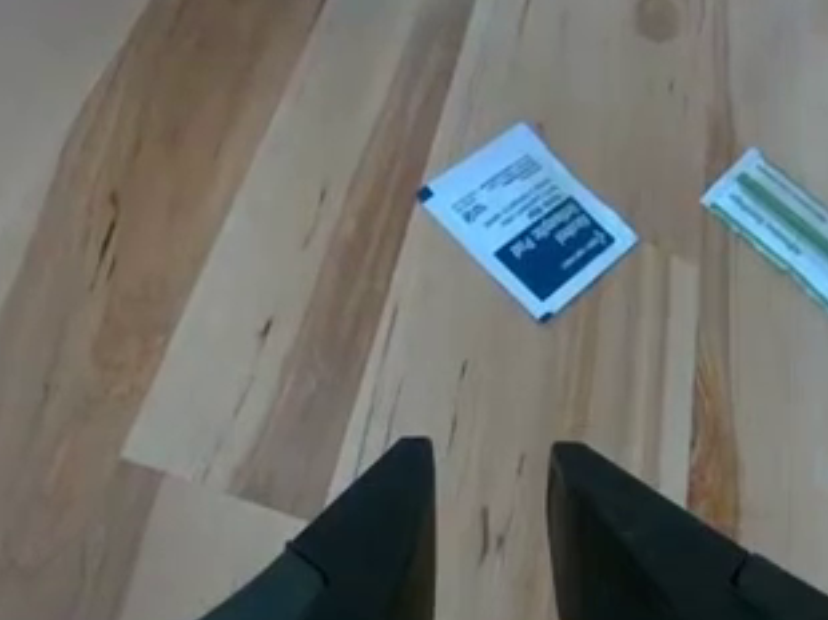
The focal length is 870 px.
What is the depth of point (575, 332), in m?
0.233
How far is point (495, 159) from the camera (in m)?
0.254
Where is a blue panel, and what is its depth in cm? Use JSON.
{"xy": [527, 220], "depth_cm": 24.7}
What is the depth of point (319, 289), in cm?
21.4
